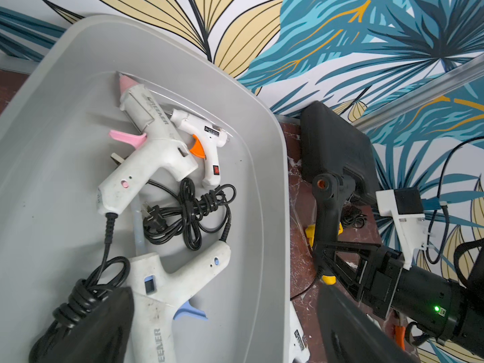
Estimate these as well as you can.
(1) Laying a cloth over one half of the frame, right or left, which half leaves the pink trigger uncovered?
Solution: right
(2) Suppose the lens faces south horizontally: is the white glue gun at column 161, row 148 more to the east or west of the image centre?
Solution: east
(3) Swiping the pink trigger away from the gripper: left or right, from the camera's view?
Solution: left
